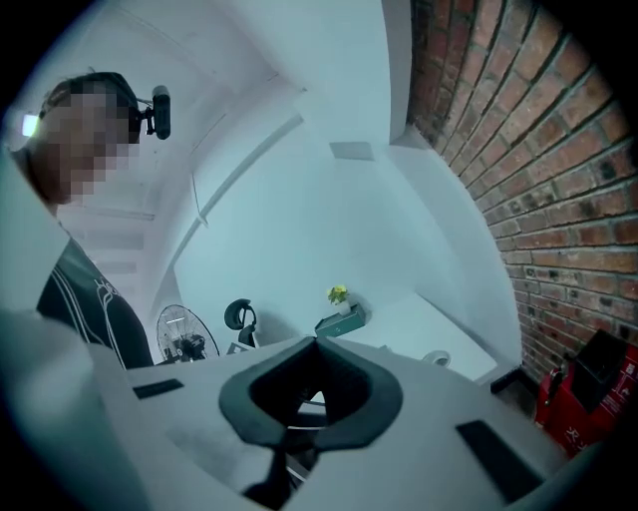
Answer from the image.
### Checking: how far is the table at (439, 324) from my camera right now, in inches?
I'd say 13.4 inches.

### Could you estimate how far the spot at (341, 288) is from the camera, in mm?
Close to 744 millimetres.

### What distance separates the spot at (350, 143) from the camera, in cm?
Around 68.0 centimetres.

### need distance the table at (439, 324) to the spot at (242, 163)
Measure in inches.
It comes to 62.7 inches.

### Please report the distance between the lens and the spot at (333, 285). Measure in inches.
That's 33.3 inches.

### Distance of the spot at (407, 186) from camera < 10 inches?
No

